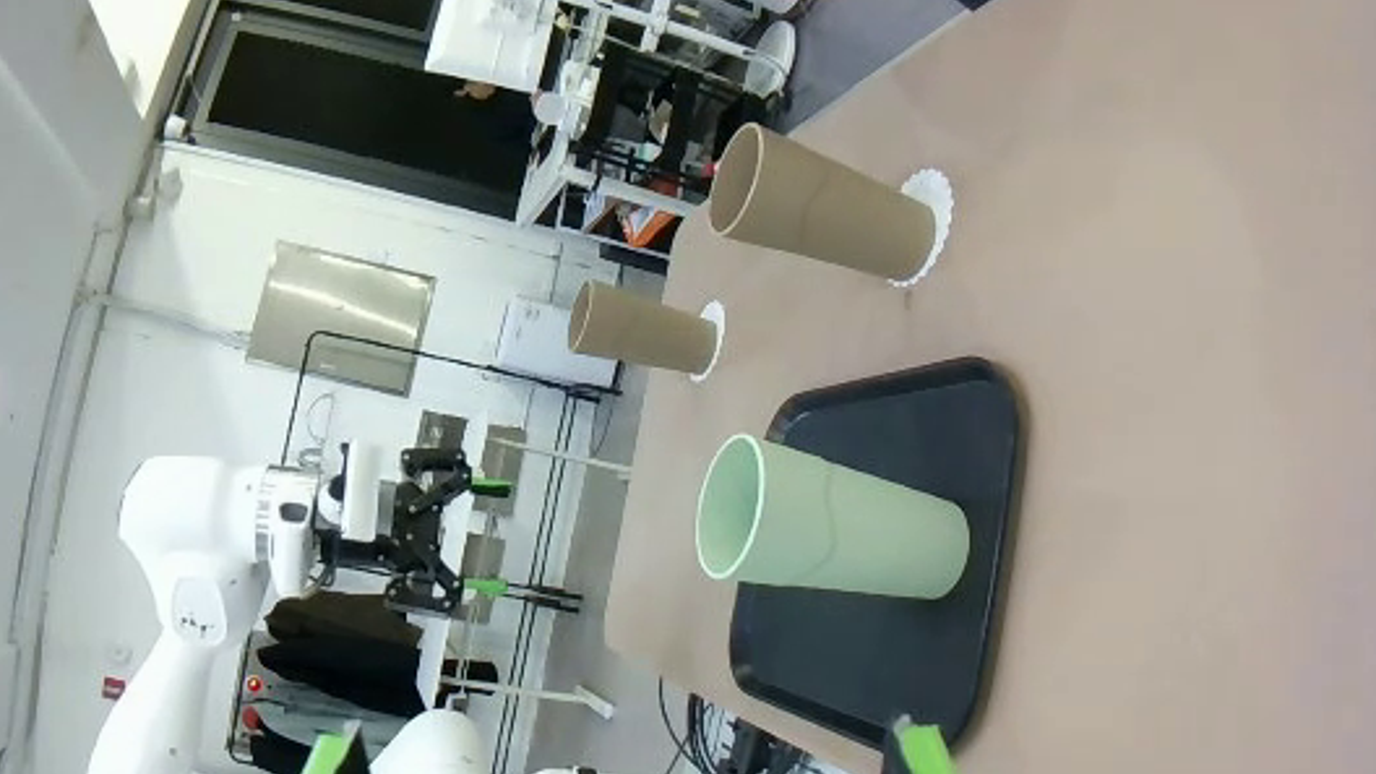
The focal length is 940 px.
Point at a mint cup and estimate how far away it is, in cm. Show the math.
Position in the image: (788, 519)
Edges: (826, 586), (840, 467)
Span in the image = √((840 - 826)² + (586 - 467)²) = 120 px
Physical span ≈ 7.0 cm
Depth = focal length · physical span / span in the image = 940 · 7.0 / 120 = 54.8 cm
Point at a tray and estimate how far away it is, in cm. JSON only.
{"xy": [850, 663], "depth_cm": 66.4}
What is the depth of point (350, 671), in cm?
390.9
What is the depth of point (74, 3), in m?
2.797
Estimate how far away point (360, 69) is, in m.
4.570
